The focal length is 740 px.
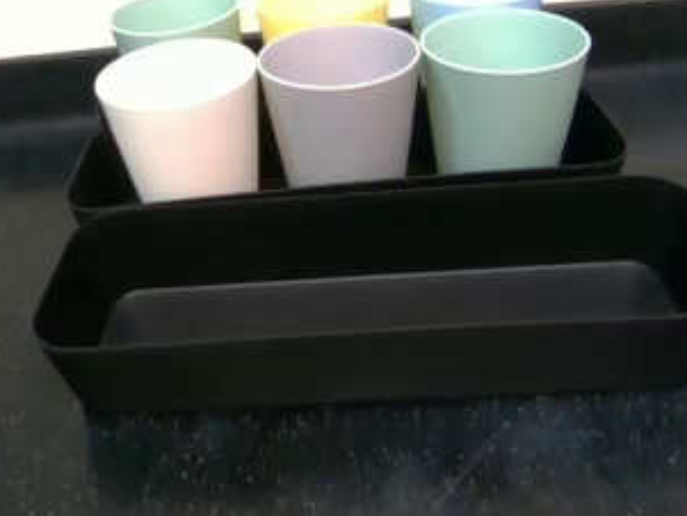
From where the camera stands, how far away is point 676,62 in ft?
1.58

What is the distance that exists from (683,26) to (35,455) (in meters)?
0.44

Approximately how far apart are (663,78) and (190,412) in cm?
36.8

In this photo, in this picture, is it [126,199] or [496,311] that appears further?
[126,199]

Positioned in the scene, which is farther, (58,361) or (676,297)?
(676,297)

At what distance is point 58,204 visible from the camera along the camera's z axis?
0.42 m

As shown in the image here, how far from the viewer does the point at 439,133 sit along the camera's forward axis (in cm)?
35.6

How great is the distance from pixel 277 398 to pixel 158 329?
0.250 ft

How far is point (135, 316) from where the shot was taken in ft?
1.11

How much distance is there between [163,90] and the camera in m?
0.37

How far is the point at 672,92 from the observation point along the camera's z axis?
46.6cm

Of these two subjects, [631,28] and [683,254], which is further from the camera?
[631,28]

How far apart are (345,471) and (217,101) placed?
0.546 feet

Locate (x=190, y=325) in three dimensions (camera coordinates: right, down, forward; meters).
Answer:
(-0.069, 0.030, 0.332)

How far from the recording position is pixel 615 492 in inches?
10.15

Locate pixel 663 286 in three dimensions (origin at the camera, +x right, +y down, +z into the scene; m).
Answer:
(0.136, 0.012, 0.326)

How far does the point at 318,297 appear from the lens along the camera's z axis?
0.34 m

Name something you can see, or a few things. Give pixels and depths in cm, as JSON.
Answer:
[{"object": "empty black tray", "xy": [400, 304], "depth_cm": 33.2}]
